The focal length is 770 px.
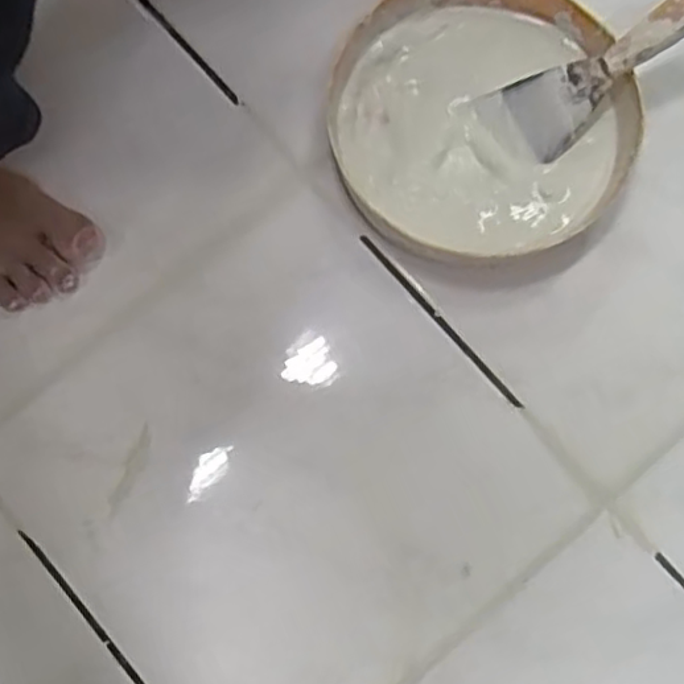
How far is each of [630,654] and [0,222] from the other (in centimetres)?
48.9

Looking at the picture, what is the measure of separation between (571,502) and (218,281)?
27.6cm

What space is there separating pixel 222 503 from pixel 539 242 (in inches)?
10.45

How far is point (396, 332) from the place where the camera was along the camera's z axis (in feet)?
1.74

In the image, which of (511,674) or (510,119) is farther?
(510,119)

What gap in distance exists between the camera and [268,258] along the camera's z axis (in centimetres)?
53.5

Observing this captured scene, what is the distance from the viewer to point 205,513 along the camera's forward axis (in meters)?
0.49

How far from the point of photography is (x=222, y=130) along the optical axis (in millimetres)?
560

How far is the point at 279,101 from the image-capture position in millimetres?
572

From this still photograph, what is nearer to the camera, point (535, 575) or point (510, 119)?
point (535, 575)

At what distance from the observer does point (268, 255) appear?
53.5cm

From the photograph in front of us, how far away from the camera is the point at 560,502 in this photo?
49.5 centimetres

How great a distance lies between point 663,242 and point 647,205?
0.03 m

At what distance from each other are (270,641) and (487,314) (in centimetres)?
25.8

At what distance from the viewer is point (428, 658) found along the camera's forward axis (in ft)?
1.57

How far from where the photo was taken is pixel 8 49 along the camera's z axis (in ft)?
0.71

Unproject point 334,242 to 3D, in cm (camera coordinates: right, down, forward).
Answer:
(-0.5, -6.8, 53.7)

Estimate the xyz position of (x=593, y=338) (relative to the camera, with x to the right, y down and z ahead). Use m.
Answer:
(0.166, -0.001, 0.518)

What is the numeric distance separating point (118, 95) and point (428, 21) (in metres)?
0.22

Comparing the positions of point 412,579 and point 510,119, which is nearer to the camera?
point 412,579

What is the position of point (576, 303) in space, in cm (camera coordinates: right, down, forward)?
(15.6, -2.5, 52.4)
